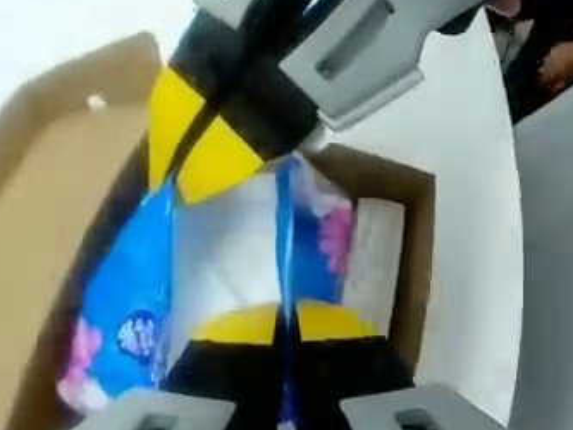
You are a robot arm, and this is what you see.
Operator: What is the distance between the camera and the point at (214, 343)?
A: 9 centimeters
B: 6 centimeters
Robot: A
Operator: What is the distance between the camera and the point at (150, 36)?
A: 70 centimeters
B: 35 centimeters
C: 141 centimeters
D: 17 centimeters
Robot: D
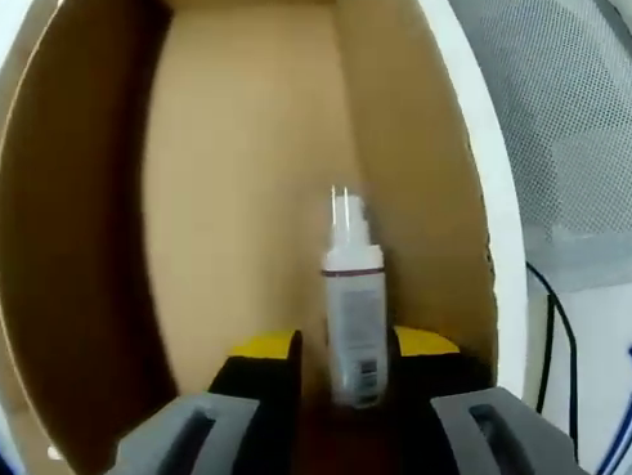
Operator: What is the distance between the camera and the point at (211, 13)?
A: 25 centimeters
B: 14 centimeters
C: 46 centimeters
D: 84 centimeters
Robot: B
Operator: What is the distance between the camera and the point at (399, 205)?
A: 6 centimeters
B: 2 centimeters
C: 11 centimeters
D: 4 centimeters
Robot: C
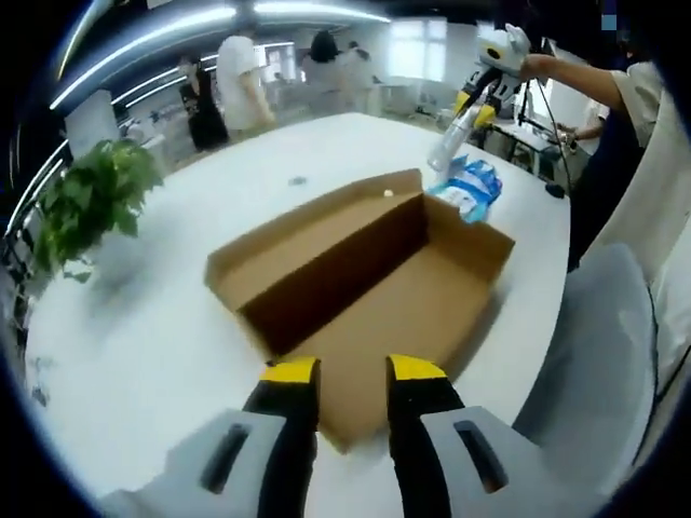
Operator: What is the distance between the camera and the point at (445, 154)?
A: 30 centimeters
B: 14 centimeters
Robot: A
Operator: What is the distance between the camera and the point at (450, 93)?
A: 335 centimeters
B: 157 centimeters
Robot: A
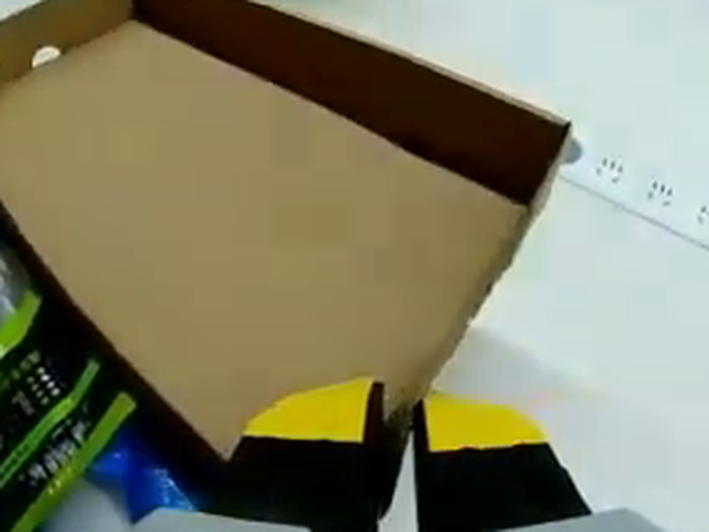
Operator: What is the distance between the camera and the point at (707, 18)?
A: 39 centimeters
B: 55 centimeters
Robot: B
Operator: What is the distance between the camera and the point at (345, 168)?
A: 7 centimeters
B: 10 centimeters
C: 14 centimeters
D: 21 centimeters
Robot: D
